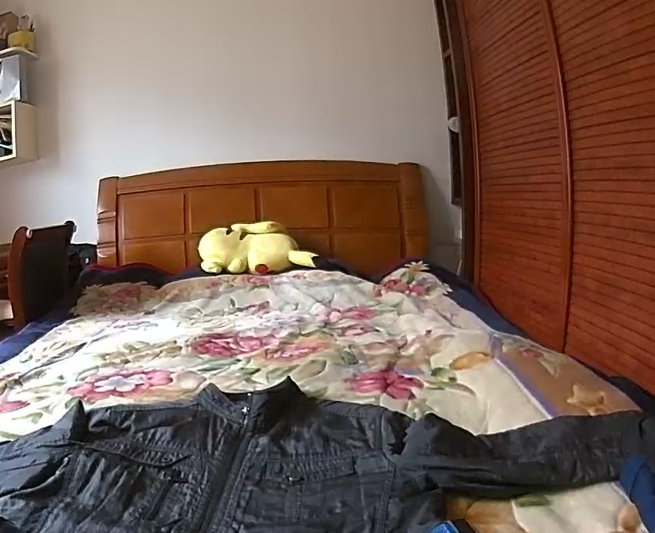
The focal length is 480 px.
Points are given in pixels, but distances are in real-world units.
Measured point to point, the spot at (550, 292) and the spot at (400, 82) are 1.25 metres apart.
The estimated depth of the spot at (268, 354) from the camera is 1.07 metres.
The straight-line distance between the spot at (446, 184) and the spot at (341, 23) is 0.84 metres.
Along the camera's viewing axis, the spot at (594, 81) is 0.94 metres out.
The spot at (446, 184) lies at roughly 2.15 metres from the camera.
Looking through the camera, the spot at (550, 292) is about 1.21 metres away.
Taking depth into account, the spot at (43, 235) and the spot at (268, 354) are 0.97 metres apart.
